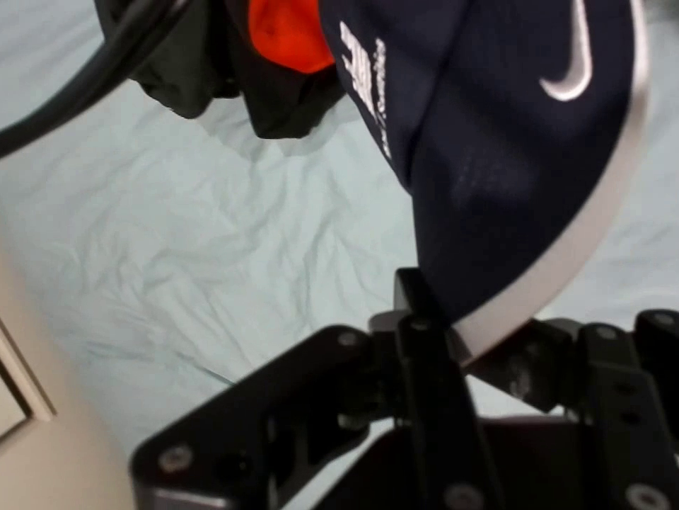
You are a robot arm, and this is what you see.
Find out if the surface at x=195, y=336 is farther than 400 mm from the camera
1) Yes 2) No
1)
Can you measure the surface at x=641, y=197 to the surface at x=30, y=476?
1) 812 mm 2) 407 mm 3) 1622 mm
3)
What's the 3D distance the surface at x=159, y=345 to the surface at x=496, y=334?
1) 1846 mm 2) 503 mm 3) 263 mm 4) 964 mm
4)
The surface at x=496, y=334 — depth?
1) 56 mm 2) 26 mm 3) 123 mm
3)
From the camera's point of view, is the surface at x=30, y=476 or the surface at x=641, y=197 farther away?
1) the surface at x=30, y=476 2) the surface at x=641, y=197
1)
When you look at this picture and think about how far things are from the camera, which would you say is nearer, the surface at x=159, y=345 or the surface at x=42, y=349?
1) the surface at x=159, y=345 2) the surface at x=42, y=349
1)
